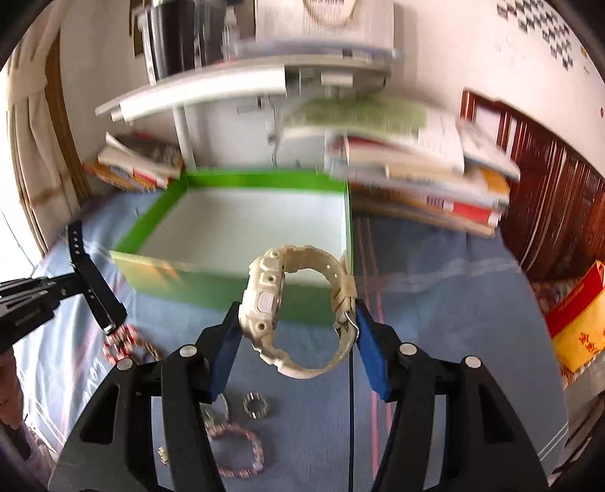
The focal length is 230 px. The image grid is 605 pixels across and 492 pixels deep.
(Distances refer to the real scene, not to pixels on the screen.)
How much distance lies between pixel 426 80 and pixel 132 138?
740mm

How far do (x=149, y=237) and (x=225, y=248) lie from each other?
0.380 ft

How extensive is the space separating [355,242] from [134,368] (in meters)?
0.301

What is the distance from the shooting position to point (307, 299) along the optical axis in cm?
20.1

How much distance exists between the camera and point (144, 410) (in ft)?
0.161

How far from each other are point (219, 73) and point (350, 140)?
0.183 m

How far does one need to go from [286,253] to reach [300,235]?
21.9cm

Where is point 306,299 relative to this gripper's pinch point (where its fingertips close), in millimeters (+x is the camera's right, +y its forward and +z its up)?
(5, 72, -11)

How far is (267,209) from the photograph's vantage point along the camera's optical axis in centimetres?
37.4

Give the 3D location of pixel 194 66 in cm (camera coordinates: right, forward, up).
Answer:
(-15.8, 24.6, 27.1)

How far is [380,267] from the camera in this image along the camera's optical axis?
0.286 metres

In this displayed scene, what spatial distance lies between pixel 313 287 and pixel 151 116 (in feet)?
2.110

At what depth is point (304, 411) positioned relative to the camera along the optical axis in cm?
16.6

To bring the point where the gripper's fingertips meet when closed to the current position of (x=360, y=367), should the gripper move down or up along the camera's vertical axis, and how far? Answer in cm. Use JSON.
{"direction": "down", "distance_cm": 7.9}

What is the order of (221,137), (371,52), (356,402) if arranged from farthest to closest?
(221,137) → (371,52) → (356,402)

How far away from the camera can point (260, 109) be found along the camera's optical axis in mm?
472

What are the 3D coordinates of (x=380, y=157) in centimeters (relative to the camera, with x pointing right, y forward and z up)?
(10.6, 27.3, 11.4)

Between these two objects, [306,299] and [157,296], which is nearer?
[306,299]

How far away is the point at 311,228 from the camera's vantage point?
0.346 metres

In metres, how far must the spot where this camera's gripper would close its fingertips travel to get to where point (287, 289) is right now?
0.064

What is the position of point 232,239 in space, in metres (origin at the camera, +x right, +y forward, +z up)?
(-0.098, 0.331, 0.009)

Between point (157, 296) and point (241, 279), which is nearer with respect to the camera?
point (241, 279)

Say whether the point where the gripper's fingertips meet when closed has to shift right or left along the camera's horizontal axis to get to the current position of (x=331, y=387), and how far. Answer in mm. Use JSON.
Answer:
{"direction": "right", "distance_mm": 28}

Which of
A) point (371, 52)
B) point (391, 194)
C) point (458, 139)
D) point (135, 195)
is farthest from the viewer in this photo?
point (135, 195)

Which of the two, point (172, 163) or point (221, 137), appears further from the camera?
point (221, 137)

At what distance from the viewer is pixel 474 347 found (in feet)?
0.620

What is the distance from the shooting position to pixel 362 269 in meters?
0.286
